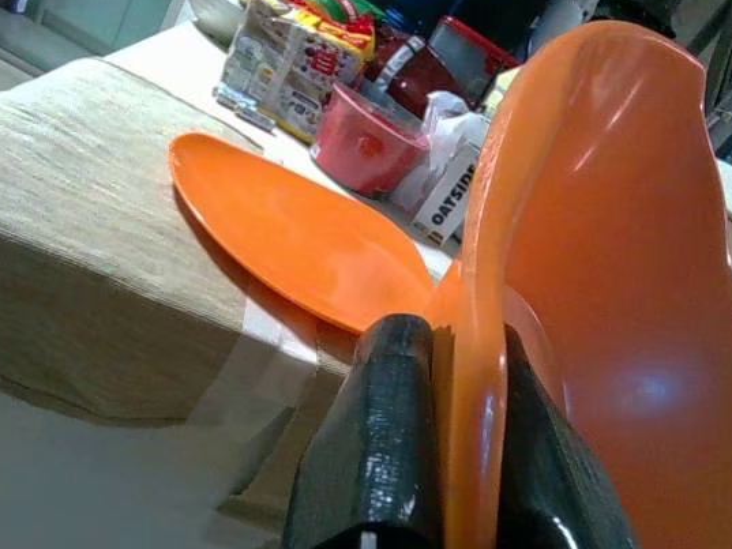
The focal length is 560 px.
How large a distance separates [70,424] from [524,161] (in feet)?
1.18

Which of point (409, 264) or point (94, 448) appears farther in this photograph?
point (409, 264)

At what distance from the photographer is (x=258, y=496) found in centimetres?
38.1

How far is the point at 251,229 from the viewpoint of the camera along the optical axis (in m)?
0.40

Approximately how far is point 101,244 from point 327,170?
368mm

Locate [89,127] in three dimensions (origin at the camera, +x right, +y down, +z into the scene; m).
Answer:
(-0.193, -0.103, 0.393)

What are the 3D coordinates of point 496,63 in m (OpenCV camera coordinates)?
(0.178, -0.287, 0.749)

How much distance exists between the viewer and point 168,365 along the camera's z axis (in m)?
0.31

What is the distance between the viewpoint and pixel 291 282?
0.36 m

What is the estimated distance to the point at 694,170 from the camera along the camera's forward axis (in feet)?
0.57

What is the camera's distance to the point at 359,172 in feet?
2.05

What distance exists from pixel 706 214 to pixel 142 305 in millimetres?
253

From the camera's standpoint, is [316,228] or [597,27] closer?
[597,27]

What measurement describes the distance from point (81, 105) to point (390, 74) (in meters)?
0.40

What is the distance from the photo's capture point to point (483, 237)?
0.222 feet

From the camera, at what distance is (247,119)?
2.082 feet

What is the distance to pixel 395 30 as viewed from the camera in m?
0.74

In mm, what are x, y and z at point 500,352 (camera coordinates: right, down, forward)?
(15, 9, 62)

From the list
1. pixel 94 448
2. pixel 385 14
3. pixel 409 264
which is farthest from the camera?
pixel 385 14

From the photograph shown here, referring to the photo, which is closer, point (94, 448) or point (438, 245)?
point (94, 448)

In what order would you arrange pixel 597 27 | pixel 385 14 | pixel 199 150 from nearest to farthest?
1. pixel 597 27
2. pixel 199 150
3. pixel 385 14

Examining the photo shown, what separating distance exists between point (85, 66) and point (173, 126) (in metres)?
0.09

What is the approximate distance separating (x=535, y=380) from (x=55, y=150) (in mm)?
354
